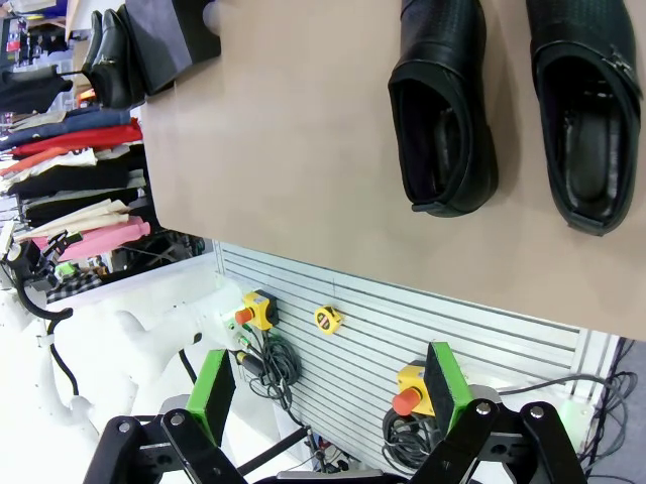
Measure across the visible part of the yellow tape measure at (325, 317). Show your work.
Real size ~ 5.9 cm
Edge pixels: (318, 309), (337, 329)
Size in the image = sqrt((337 - 318)**2 + (329 - 309)**2) = 28 px
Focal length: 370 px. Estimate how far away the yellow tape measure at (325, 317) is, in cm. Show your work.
Distance = focal length * real size / size in the image = 370 * 5.9 / 28 = 78.0 cm
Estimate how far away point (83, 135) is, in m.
1.473
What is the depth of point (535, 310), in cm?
32.2
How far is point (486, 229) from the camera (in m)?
0.342
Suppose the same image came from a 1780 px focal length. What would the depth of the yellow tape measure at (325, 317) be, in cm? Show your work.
Distance = focal length * real size / size in the image = 1780 * 5.9 / 28 = 375.1 cm
